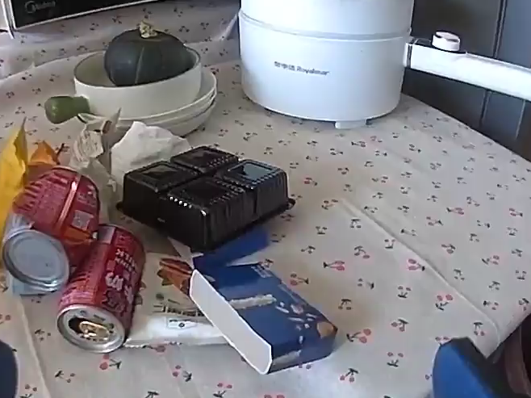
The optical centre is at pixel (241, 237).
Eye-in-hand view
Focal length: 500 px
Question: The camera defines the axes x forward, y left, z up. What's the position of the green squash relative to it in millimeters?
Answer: (534, 82, 141)

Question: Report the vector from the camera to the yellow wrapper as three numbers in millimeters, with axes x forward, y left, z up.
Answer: (353, 164, 23)

